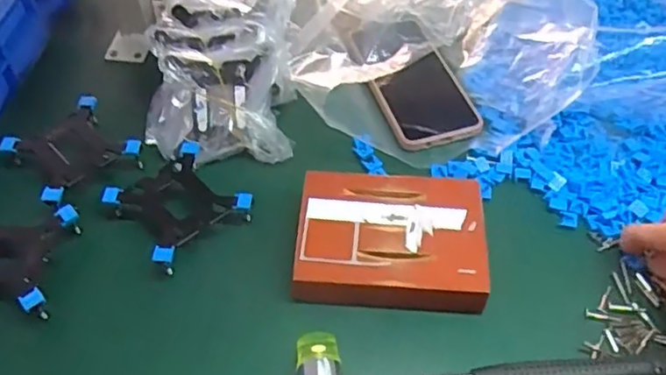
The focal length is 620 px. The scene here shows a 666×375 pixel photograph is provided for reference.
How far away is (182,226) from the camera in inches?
18.70

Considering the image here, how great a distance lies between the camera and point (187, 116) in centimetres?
53.4

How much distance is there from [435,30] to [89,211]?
0.38 m

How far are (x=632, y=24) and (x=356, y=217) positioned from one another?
1.214 ft

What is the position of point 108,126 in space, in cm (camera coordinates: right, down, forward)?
(-23.5, -6.4, 65.2)

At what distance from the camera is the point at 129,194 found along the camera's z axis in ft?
1.63

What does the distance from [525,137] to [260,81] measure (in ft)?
0.78

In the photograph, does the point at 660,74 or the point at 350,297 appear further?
the point at 660,74

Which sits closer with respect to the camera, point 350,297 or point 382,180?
point 350,297

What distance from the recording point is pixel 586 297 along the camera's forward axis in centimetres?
46.1

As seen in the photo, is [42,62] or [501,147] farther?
[42,62]

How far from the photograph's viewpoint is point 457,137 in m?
0.56

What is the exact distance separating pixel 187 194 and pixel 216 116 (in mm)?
80

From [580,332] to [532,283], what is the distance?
4.8 cm

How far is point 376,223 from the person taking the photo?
0.47m

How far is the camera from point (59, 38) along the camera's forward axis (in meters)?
0.66

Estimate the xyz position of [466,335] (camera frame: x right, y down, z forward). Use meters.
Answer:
(0.097, 0.108, 0.455)

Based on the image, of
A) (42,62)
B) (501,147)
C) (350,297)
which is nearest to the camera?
(350,297)

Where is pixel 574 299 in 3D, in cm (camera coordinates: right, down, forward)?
(17.8, 8.2, 46.0)

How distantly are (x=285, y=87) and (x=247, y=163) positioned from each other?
0.08 m

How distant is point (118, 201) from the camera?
0.49 metres

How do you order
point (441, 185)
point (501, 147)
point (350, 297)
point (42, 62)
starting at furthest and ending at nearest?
point (42, 62)
point (501, 147)
point (441, 185)
point (350, 297)

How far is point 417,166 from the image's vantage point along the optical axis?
548mm
